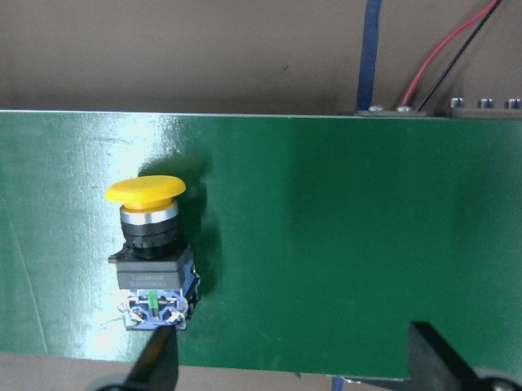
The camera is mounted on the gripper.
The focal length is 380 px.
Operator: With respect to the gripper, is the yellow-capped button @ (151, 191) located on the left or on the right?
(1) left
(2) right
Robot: (1)
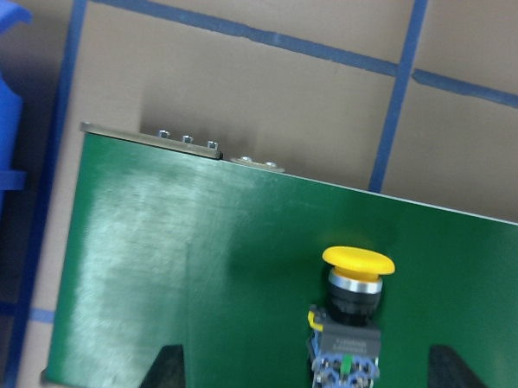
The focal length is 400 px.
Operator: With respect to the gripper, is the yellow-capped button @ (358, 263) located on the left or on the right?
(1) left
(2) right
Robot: (2)
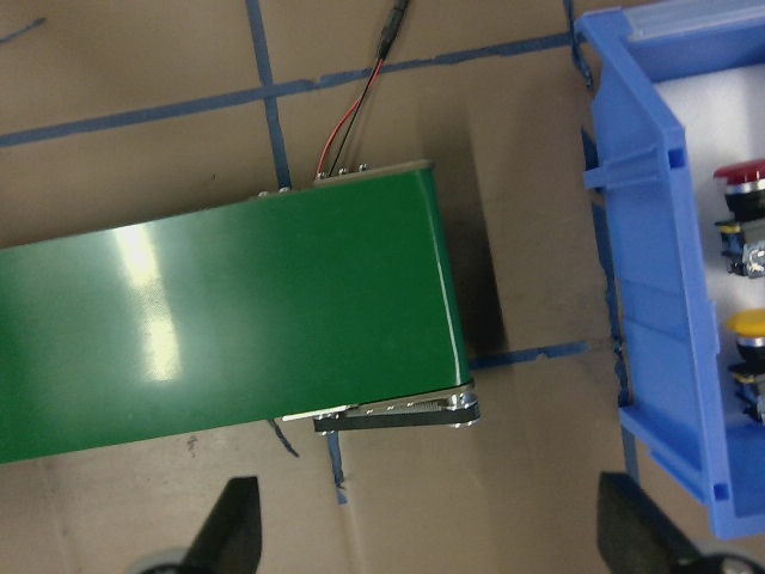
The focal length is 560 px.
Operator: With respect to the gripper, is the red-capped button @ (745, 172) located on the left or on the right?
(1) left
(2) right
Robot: (2)
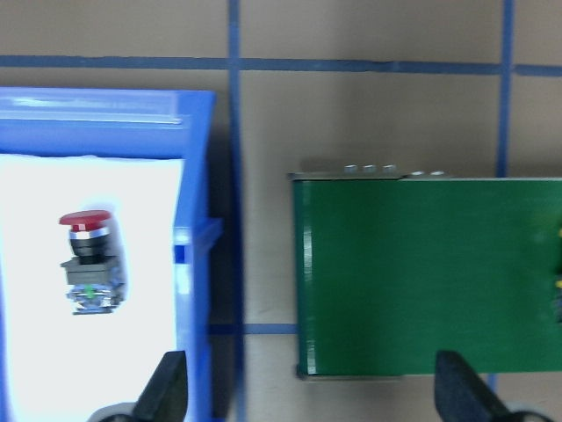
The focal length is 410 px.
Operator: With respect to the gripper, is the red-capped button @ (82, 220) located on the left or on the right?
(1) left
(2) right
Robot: (1)
